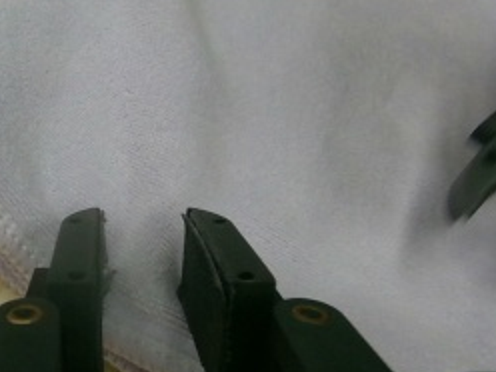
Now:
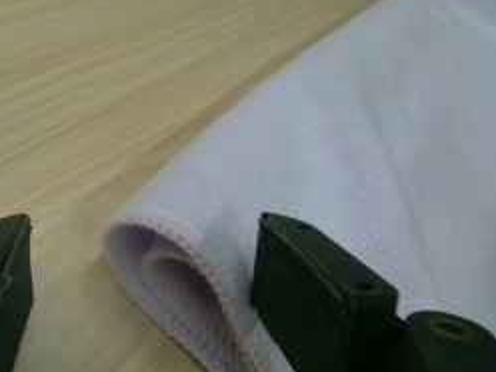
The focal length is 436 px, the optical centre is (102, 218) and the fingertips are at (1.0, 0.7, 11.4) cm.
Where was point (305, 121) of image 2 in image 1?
out of view
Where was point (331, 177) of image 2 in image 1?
[115, 35]
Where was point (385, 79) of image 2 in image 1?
out of view
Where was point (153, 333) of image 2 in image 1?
out of view
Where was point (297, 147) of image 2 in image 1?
[74, 4]
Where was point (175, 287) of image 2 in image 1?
out of view
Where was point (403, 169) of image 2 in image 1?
[210, 25]
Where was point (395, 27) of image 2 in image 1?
out of view
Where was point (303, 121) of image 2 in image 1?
out of view
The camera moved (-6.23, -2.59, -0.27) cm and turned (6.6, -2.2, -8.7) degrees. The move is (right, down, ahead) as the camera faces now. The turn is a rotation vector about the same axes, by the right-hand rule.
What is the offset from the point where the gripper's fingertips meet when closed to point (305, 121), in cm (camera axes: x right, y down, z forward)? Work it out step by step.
Same point in image 1: out of view, so can't triangulate
Depth by eye: about 15.9 cm
Right of the camera = (x - centre x) * depth / focal length = (305 - 102) * 15.9 / 436 = 7.4 cm
Down from the camera = (y - centre y) * depth / focal length = (121 - 218) * 15.9 / 436 = -3.5 cm
Offset = (right, down, depth) - fingertips = (7.4, -3.5, 15.9) - (1.0, 0.7, 11.4) = (6.4, -4.2, 4.5) cm
If I closed now, would that point be between the fingertips? no
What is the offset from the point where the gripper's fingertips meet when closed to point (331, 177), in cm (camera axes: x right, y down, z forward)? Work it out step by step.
Same point in image 1: (115, 35)
Lens distortion: small
Corrected for the turn = (115, 35) rotated by (-6.6, 2.2, 8.7) degrees = (154, 96)
Shift in x = 154 - 331 = -177 px
Pixels from centre = 154 - 102 = 52 px
Depth = (focal length * move right - pixels from centre * move ahead) / shift = (436 * (-6.23) - 52 * (-0.27)) / (-177) = (-2716.28 - (-14.04)) / (-177) = -2702.24 / (-177) = 15.3 cm
Right of the camera = (x - centre x) * depth / focal length = (331 - 102) * 15.3 / 436 = 8.0 cm
Down from the camera = (y - centre y) * depth / focal length = (177 - 218) * 15.3 / 436 = -1.4 cm
Offset = (right, down, depth) - fingertips = (8.0, -1.4, 15.3) - (1.0, 0.7, 11.4) = (7.0, -2.1, 3.9) cm
If I closed now, would that point be between the fingertips? no
